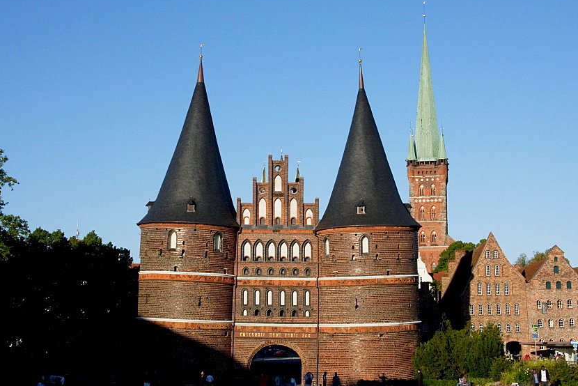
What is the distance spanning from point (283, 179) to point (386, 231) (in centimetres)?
680

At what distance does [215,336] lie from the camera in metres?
41.0

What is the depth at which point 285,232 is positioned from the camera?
43.1m

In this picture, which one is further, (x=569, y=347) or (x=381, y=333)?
(x=569, y=347)

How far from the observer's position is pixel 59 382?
119 feet

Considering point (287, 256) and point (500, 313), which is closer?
point (287, 256)

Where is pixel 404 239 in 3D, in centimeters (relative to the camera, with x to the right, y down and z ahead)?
(647, 259, 4149)

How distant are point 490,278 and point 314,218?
2683 cm

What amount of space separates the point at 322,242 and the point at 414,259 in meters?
5.29

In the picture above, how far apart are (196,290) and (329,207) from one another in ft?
29.6

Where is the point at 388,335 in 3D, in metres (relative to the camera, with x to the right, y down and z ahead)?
(5.42, 7.73, 40.30)

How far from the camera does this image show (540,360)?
36452 millimetres

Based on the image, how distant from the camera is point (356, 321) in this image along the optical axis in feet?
133

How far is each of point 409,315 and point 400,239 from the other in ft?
14.0

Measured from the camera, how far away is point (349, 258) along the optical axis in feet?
135

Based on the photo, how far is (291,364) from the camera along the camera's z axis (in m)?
60.3

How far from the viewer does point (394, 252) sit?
135 ft

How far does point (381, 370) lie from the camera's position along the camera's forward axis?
39.8 meters

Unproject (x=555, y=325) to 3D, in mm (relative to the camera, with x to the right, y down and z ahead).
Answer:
(23102, 11508, 64172)

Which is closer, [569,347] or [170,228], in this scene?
[170,228]

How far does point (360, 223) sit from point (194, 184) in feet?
31.2
